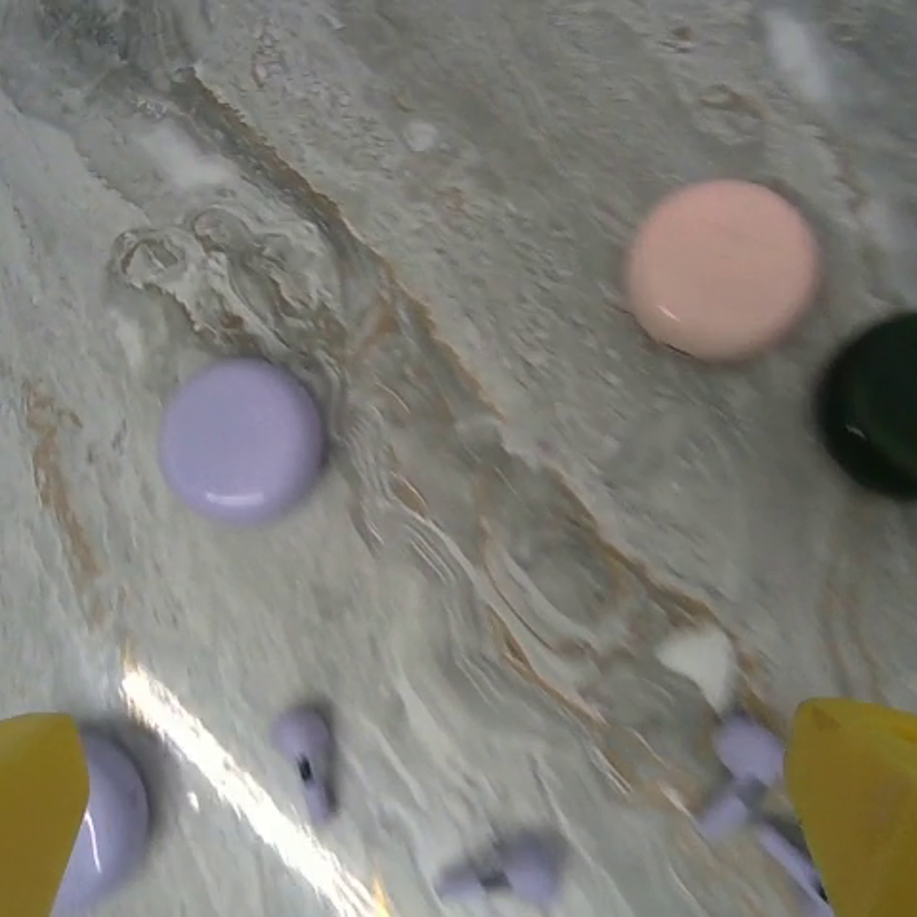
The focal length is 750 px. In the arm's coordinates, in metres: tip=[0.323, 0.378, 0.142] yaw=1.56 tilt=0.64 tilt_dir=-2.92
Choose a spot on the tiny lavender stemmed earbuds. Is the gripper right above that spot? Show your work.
Tiny lavender stemmed earbuds: pixel (304, 742)
Where the gripper would land: (506, 660)
Gap right in the picture ≈ -0.058 m
Gap up in the picture ≈ -0.022 m
Picture right, in the arm's axes = (cos(yaw), sin(yaw)) = (cos(1.56), sin(1.56)) = (0.011, 1.000)
Picture up, in the arm's axes = (-sin(yaw), cos(yaw)) = (-1.000, 0.011)
Move = gap right · picture right + gap up · picture up = -0.058 · (0.011, 1.000) + (-0.022) · (-1.000, 0.011) = (0.021, -0.058) m
New position = tip + move = (0.323, 0.378) + (0.021, -0.058) = (0.344, 0.320) m
Distance to move = √(0.021² + (-0.058)²) = 0.062 m
Lined up (within 0.02 m)? 0.062 ≥ 0.02, so no
